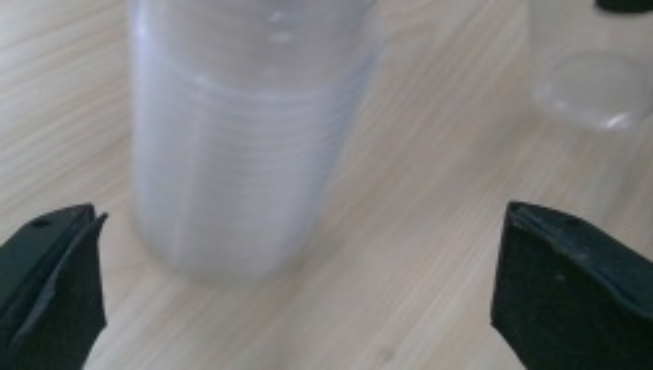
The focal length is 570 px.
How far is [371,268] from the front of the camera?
0.745 feet

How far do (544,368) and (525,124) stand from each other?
24.2 centimetres

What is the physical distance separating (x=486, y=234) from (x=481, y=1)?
20.0 cm

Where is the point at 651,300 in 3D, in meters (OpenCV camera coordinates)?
(0.038, 0.014, 0.074)

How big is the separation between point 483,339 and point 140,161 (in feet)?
0.463

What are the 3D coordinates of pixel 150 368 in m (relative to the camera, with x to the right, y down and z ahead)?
(-0.057, 0.060, 0.176)

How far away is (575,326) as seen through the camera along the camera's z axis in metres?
0.084

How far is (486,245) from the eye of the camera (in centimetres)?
25.1

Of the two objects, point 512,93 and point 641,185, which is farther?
point 512,93

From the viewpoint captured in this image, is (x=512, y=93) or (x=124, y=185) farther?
(x=512, y=93)

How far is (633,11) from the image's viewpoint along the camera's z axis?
17.2 centimetres

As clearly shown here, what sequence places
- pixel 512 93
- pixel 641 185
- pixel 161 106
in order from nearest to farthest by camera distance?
pixel 161 106 → pixel 641 185 → pixel 512 93

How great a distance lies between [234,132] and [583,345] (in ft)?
0.304

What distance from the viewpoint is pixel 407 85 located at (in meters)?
0.312

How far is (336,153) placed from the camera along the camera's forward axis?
0.186 m

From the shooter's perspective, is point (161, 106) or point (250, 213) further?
point (250, 213)

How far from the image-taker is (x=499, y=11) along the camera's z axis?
0.388m

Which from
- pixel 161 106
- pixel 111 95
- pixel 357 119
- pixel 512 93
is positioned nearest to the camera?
pixel 161 106

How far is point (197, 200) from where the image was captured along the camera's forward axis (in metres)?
0.171

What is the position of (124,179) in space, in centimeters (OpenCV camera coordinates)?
(-8.2, -0.2, 22.3)

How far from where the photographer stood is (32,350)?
0.066 m

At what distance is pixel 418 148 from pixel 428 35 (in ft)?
0.326

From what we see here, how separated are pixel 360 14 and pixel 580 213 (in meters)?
0.182
